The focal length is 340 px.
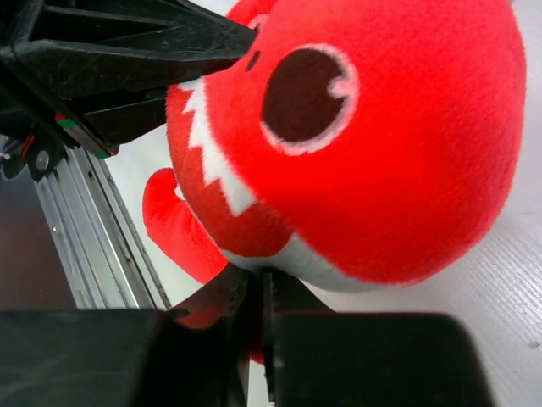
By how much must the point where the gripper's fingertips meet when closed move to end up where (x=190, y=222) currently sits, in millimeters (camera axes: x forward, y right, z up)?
(16, -35, 11)

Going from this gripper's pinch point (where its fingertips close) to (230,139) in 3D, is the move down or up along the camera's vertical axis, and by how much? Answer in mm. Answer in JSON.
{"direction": "up", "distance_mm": 39}

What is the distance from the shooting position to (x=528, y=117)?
221mm

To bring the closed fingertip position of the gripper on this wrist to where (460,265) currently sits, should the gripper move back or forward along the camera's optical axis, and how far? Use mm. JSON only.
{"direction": "forward", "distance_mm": 79}

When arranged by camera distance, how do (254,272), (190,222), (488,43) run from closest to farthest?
1. (488,43)
2. (254,272)
3. (190,222)

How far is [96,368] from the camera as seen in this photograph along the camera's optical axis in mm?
30

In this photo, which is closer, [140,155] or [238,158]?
[238,158]

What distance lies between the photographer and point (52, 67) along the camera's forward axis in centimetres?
11.1

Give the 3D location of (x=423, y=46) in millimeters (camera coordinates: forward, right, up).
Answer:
(82, 37, 40)

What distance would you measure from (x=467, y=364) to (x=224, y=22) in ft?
0.432

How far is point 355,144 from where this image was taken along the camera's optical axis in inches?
3.48

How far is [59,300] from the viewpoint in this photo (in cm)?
42.5

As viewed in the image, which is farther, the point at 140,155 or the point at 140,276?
the point at 140,155

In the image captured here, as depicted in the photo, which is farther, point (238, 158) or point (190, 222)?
point (190, 222)

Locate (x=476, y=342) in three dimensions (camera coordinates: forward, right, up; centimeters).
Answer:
(21.8, 13.4, -8.9)

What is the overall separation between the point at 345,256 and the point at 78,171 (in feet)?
1.479

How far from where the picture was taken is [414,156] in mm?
87

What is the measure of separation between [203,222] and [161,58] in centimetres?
5.8

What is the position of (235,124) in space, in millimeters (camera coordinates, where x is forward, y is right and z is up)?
(99, -11, 24)

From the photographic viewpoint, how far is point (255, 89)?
97mm

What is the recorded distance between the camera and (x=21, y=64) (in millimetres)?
109

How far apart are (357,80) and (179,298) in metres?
0.304

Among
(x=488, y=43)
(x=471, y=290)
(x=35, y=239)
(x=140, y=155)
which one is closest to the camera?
(x=488, y=43)

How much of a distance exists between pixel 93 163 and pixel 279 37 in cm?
41.1

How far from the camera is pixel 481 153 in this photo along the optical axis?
0.087 metres

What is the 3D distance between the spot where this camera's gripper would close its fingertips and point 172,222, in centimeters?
5.4

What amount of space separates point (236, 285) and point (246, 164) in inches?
1.34
